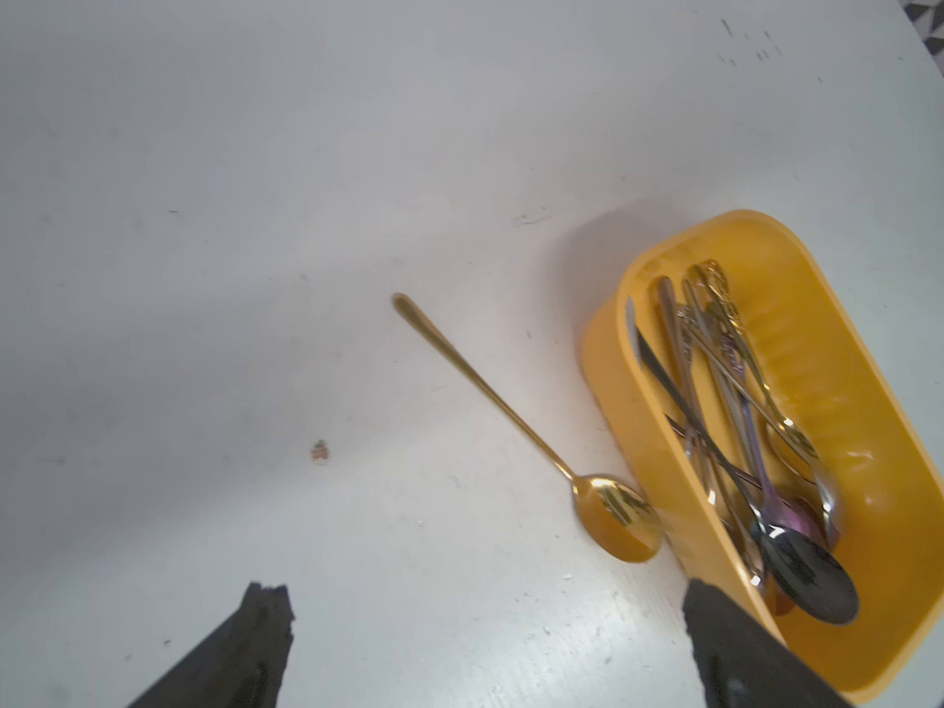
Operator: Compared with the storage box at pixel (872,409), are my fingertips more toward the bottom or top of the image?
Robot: Bottom.
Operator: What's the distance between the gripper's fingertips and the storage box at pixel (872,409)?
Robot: About 328 mm.
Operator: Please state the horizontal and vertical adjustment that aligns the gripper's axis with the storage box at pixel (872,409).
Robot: 270 mm to the right and 67 mm down.
